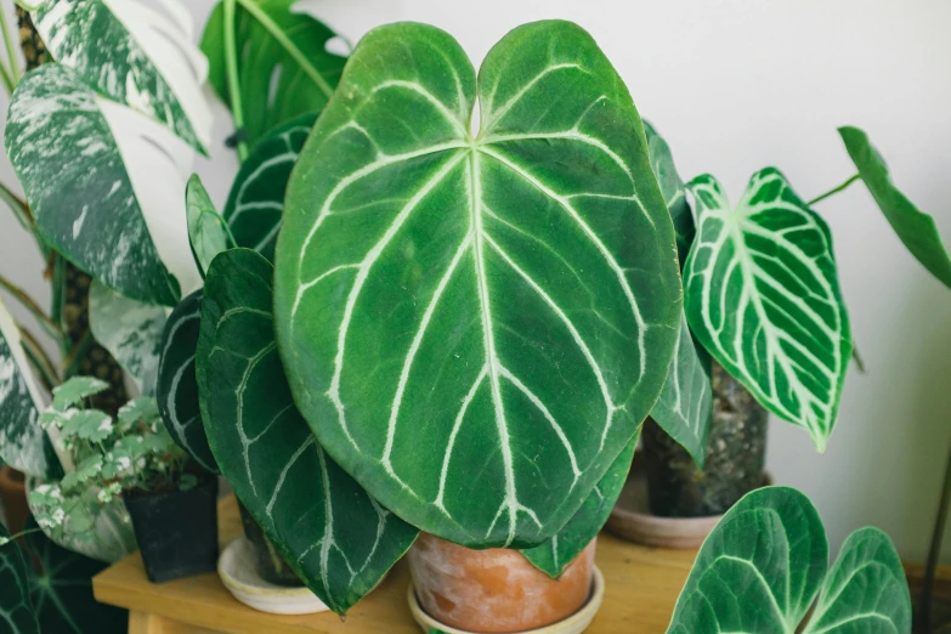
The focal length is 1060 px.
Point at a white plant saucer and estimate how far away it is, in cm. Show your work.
Pixel: (558, 627)
Edge pixels: (417, 620), (599, 607)
Apparent size = sqrt((599 - 417)^2 + (620 - 607)^2) = 182 px
Real size ≈ 12.5 cm
Depth = focal length * real size / apparent size = 1060 * 12.5 / 182 = 72.8 cm
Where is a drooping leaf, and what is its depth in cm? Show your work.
Pixel: (479, 281)
Edge pixels: (449, 37), (479, 547)
Apparent size = sqrt((479 - 449)^2 + (547 - 37)^2) = 511 px
Real size ≈ 28.2 cm
Depth = focal length * real size / apparent size = 1060 * 28.2 / 511 = 58.5 cm
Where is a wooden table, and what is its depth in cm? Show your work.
Pixel: (379, 609)
Edge pixels: (97, 599), (680, 584)
Apparent size = sqrt((680 - 97)^2 + (599 - 584)^2) = 583 px
Real size ≈ 44.1 cm
Depth = focal length * real size / apparent size = 1060 * 44.1 / 583 = 80.2 cm
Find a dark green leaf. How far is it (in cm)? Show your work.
Pixel: (284, 446)
Edge pixels: (211, 264), (357, 599)
Apparent size = sqrt((357 - 211)^2 + (599 - 264)^2) = 365 px
Real size ≈ 21.9 cm
Depth = focal length * real size / apparent size = 1060 * 21.9 / 365 = 63.6 cm
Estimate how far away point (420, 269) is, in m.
0.580
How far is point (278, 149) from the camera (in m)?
0.856
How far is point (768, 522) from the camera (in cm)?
66.0
